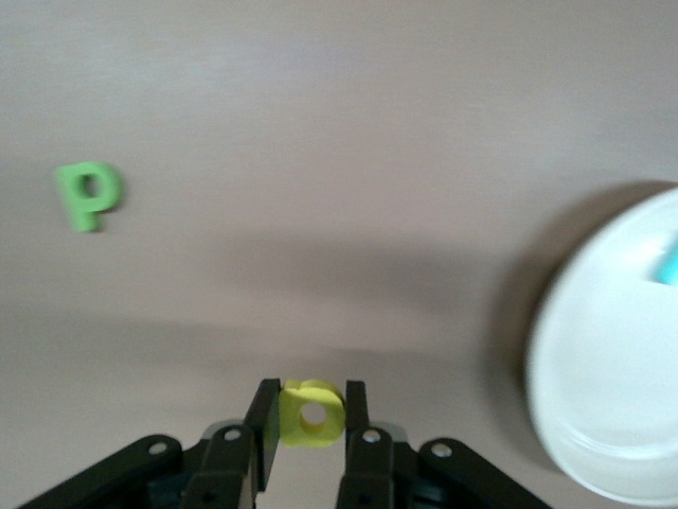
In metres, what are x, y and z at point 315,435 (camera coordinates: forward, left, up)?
(0.149, 0.010, -0.065)

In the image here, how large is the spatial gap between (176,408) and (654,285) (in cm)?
28.7

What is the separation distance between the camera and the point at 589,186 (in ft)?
0.750

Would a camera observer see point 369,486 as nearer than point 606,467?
Yes

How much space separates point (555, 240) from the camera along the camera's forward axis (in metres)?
0.233

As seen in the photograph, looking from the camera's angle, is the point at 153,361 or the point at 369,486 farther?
the point at 153,361

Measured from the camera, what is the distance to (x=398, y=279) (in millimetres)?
229

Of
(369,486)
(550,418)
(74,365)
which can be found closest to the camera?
(369,486)

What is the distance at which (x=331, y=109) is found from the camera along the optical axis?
0.207 m

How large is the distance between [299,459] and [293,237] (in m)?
0.136

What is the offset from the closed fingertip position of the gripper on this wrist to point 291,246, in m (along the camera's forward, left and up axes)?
(0.056, 0.016, 0.065)

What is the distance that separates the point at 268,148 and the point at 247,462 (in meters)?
0.149

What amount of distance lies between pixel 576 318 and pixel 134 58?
27.3 centimetres

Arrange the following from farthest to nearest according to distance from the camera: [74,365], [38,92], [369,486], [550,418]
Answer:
[550,418] → [74,365] → [38,92] → [369,486]

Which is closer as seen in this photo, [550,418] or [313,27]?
[313,27]

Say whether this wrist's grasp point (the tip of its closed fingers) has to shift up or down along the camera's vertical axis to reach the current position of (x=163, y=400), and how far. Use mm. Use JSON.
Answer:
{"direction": "down", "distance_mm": 22}

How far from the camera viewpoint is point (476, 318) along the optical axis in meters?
0.238

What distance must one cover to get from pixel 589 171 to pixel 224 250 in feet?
0.674

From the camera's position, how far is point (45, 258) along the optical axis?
0.208 m

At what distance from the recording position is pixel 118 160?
20.2 cm

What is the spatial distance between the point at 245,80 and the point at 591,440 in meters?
0.293

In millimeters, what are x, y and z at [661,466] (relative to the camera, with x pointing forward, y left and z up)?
(262, -206, -135)

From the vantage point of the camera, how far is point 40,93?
19.2cm

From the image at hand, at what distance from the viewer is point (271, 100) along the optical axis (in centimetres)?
20.3

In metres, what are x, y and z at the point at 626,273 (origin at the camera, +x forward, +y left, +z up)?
(0.236, -0.165, -0.010)

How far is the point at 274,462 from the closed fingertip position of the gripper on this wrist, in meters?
0.109

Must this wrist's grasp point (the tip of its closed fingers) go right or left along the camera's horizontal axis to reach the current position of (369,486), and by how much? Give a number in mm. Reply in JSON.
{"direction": "right", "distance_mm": 17}
